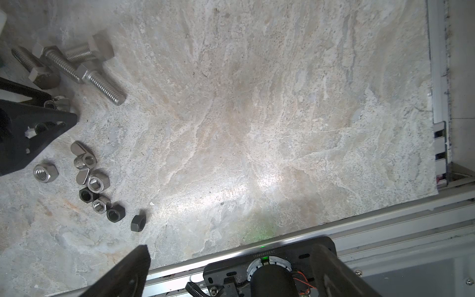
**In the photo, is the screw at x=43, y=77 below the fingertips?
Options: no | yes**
no

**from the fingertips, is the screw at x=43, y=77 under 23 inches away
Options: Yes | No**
Yes

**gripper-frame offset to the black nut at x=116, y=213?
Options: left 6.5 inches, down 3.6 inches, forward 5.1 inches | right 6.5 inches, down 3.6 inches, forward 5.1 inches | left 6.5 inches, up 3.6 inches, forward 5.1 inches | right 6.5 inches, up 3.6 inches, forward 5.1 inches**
left 6.5 inches, down 3.6 inches, forward 5.1 inches

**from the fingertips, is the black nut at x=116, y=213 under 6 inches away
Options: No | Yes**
No

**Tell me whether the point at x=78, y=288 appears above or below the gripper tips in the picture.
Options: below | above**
below

